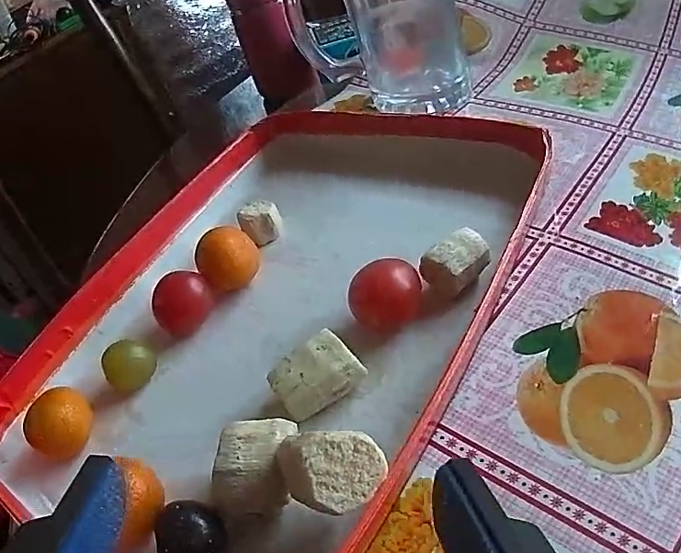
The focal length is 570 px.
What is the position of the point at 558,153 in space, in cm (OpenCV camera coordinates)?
(13.7, -7.7, 33.1)

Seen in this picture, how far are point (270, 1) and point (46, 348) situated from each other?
41.2 centimetres

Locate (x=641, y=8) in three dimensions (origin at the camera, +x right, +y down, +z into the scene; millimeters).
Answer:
(267, -235, 405)

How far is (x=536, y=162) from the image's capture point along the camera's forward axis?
11.90 inches

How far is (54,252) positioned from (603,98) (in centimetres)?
123.7

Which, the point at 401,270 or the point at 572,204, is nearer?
the point at 401,270

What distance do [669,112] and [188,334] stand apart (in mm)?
344

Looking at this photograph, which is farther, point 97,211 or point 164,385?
point 97,211

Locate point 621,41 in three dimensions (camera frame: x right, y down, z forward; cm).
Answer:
(23.5, -19.4, 39.7)

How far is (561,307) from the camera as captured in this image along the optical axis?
242 millimetres

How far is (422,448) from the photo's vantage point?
19.7cm

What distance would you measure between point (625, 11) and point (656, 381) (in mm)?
365

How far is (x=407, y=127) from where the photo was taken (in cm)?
34.7

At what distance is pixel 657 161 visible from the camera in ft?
0.986

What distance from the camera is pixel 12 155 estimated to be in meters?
1.075

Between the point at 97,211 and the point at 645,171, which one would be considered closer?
the point at 645,171

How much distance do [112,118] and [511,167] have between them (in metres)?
1.077

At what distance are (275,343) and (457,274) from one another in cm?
9.1

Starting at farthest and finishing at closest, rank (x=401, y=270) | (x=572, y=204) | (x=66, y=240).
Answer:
(x=66, y=240) > (x=572, y=204) > (x=401, y=270)

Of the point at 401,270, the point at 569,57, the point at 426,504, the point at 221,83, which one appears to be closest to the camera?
the point at 426,504

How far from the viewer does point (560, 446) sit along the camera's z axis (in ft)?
0.632

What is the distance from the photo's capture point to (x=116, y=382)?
256 mm

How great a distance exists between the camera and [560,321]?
237 millimetres
